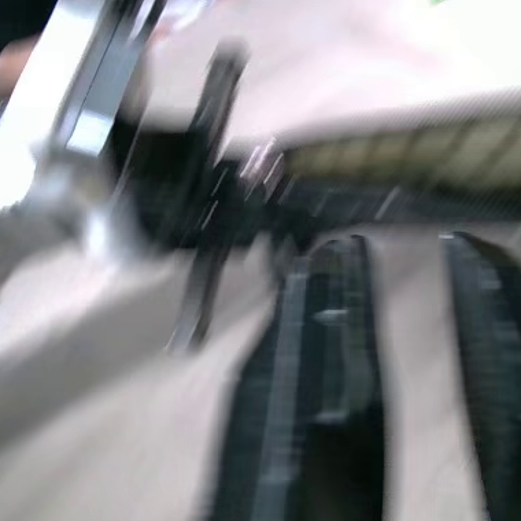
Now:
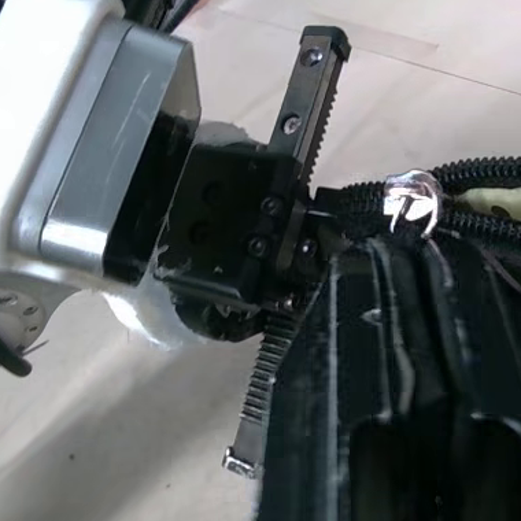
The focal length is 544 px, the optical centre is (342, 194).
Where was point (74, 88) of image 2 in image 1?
moved
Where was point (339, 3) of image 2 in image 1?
[365, 9]
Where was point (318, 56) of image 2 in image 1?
moved
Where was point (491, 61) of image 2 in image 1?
[490, 84]
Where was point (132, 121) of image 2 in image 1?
moved
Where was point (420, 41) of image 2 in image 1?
[431, 56]
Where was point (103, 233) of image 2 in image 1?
moved
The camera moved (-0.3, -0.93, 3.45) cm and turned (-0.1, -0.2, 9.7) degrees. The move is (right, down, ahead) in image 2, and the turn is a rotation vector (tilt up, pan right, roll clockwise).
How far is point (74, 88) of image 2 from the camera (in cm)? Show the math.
Same point in image 1: it moved, so can't triangulate
Estimated depth ≈ 8.6 cm
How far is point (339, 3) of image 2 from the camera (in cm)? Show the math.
Same point in image 1: (365, 9)
Lens distortion: small
Without the rotation = (365, 9) rotated by (0.1, 0.2, -9.7) degrees = (335, 7)
Disparity in x = 335 - 339 = -4 px, too small to triangulate
Estimated depth ≈ 44.2 cm
